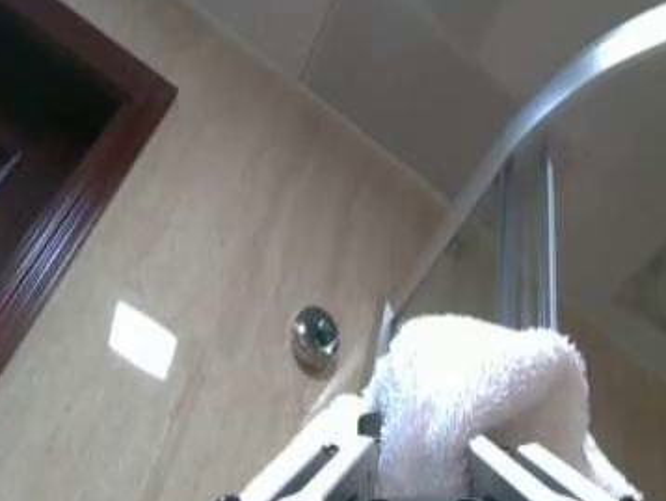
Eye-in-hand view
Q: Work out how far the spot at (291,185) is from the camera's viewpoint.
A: 132.6 centimetres
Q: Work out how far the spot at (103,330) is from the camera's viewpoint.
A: 99.1 centimetres
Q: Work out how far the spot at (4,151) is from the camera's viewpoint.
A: 118.7 centimetres
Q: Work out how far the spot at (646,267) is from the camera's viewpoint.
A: 143.9 centimetres
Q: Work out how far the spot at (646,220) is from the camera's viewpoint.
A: 137.8 centimetres
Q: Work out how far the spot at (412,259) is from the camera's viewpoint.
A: 138.5 centimetres
